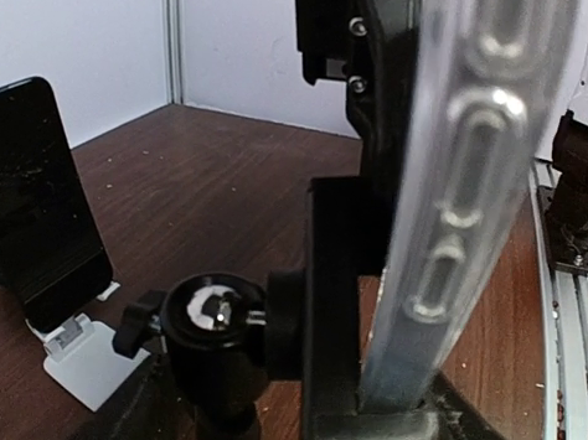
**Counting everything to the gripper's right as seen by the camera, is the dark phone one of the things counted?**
no

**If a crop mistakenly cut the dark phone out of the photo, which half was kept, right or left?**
right

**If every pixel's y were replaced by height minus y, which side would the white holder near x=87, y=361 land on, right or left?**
left

